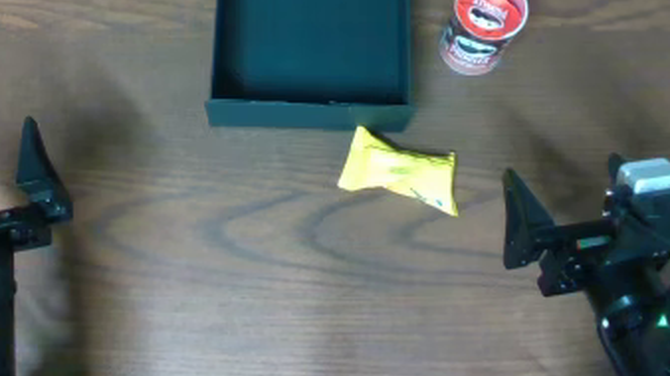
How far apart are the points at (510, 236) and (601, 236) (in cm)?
7.6
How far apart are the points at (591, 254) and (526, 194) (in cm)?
6.9
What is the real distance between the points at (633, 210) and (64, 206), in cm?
47.5
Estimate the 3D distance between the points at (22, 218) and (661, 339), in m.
0.458
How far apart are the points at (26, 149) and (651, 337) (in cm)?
47.9
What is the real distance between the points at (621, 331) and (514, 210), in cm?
12.4
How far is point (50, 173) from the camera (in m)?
0.741
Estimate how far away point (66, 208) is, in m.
0.728
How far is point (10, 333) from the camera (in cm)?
66.9
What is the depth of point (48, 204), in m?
0.710
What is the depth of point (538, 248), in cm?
69.6
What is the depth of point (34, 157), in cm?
70.6
